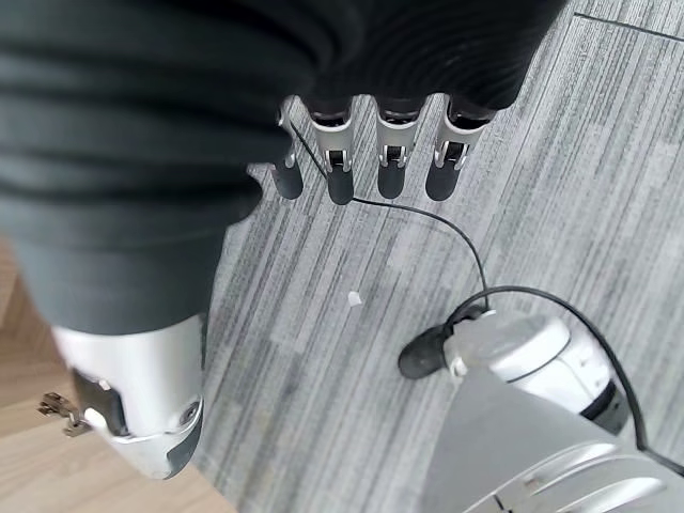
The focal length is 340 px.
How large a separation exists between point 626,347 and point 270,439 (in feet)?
2.065

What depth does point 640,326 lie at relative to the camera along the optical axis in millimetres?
531

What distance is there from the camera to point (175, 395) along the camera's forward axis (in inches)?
3.01

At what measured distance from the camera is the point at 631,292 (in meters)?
0.536

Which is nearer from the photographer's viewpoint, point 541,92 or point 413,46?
point 413,46

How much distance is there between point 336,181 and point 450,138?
6.6 centimetres

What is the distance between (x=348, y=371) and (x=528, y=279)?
35.0cm

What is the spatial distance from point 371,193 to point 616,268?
418 millimetres

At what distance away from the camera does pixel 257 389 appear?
665 millimetres

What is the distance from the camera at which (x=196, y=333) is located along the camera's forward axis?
3.10 inches

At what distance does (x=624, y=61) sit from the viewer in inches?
21.65

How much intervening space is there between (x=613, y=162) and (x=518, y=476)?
2.019ft

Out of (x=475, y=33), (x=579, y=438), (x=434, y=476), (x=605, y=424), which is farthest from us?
(x=605, y=424)

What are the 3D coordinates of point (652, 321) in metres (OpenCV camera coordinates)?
(0.518, 0.075, 0.527)

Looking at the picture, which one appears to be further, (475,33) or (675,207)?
(675,207)

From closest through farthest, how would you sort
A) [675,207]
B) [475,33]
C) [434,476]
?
[475,33] < [434,476] < [675,207]

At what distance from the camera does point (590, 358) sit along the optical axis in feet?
0.808

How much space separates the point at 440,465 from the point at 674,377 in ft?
1.918

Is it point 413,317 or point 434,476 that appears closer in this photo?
point 434,476

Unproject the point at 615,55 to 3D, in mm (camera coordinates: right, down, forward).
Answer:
(487, -365, 554)

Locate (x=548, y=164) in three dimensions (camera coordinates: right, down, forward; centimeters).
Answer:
(38.0, -18.5, 57.1)

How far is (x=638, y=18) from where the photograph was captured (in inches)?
21.56

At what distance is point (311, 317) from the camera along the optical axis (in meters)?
0.649
